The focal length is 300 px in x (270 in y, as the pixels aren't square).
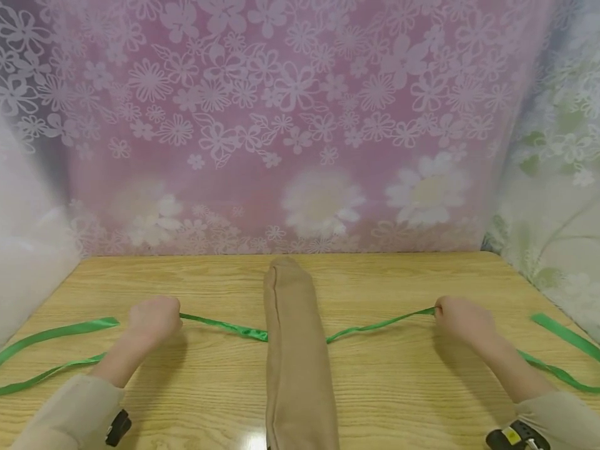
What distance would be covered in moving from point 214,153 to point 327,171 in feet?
0.740

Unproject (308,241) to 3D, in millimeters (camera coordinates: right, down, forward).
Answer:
(19, 44, 707)

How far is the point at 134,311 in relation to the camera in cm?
42.3

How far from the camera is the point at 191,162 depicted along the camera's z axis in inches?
22.86

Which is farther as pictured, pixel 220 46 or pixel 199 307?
pixel 199 307

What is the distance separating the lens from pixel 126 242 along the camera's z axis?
67.8 centimetres

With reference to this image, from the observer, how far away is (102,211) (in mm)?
625

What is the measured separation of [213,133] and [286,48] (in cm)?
20.1

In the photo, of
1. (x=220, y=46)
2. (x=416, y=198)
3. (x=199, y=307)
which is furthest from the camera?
(x=416, y=198)

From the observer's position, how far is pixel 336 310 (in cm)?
57.4

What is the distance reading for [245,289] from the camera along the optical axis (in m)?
0.610

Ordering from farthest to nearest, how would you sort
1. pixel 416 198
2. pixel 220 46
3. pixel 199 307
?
pixel 416 198, pixel 199 307, pixel 220 46

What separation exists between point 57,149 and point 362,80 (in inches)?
22.63

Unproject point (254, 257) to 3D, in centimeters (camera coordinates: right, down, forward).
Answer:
(-10.8, 8.4, 70.2)

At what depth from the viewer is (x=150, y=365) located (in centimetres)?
45.6

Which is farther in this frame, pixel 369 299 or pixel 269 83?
pixel 369 299

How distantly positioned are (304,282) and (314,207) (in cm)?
18.9

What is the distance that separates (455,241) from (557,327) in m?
0.249

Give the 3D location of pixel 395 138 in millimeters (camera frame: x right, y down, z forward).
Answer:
(183, -184, 588)

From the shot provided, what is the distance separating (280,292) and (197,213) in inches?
10.41

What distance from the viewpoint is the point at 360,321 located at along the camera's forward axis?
546mm

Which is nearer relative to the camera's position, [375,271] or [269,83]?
[269,83]

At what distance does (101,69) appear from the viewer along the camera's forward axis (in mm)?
466
